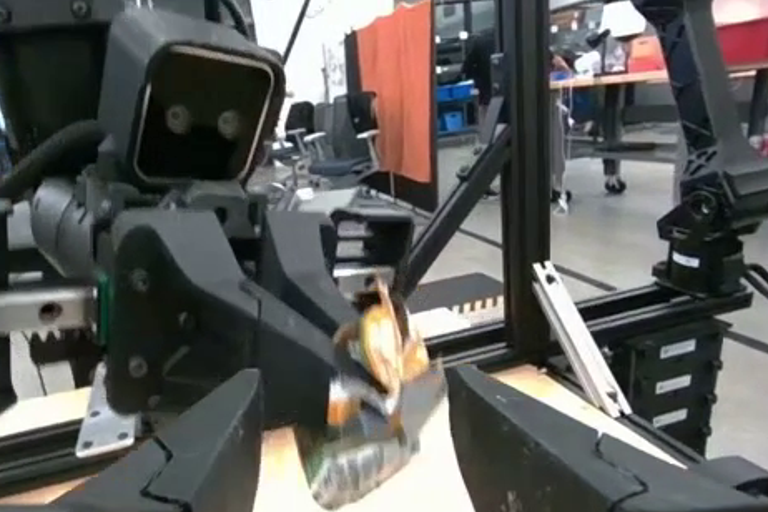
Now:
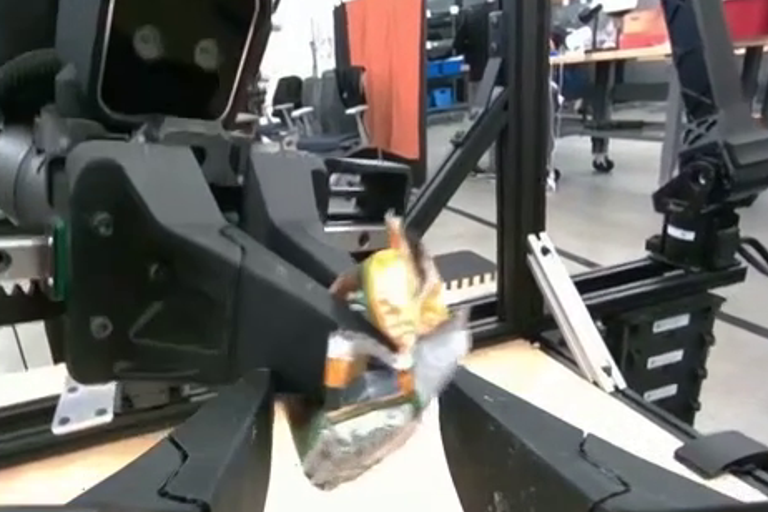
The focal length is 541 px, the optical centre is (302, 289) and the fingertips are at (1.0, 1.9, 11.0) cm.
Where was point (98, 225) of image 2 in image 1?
[136, 280]
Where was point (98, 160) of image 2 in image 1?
[138, 227]
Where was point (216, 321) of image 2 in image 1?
[236, 364]
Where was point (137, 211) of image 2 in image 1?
[169, 269]
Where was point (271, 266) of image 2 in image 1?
[284, 318]
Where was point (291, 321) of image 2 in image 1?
[299, 366]
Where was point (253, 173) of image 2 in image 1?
[268, 231]
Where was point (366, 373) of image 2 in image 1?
[361, 411]
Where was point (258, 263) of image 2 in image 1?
[272, 315]
